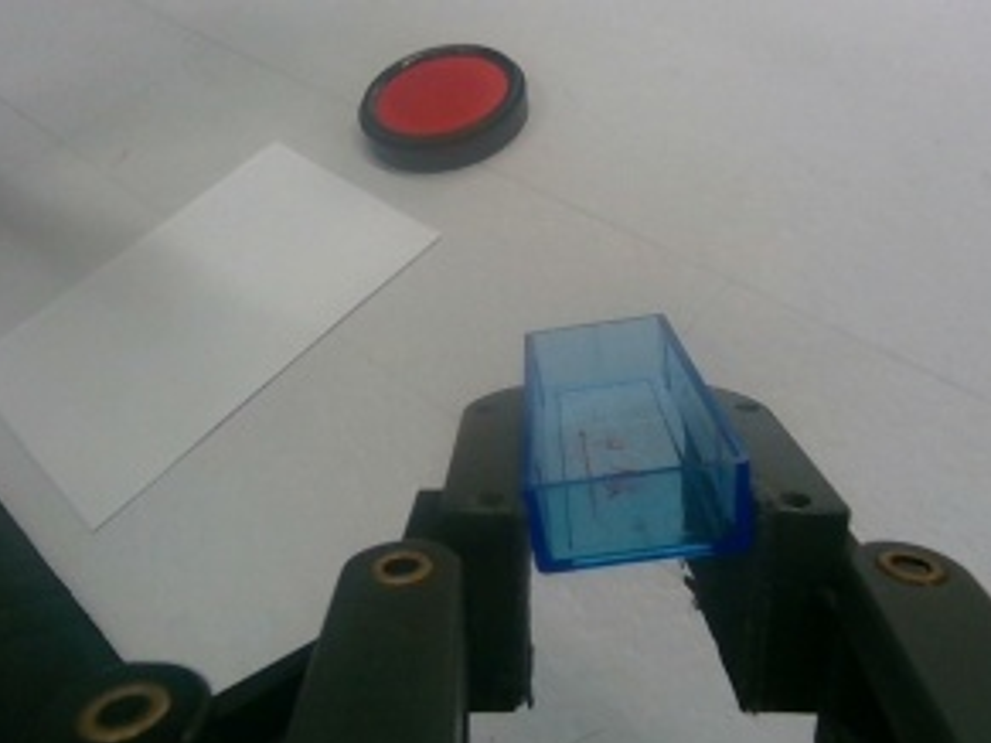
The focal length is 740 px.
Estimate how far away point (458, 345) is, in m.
0.238
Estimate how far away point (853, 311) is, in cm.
22.5
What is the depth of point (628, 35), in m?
0.326
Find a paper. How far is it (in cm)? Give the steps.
Pixel: (127, 369)
Opposite edges: (30, 448), (347, 184)
Apparent span = √((347 - 30)² + (448 - 184)²) = 413 px
True span ≈ 14.6 cm
Distance = focal length · true span / apparent span = 740 · 14.6 / 413 = 26.2 cm
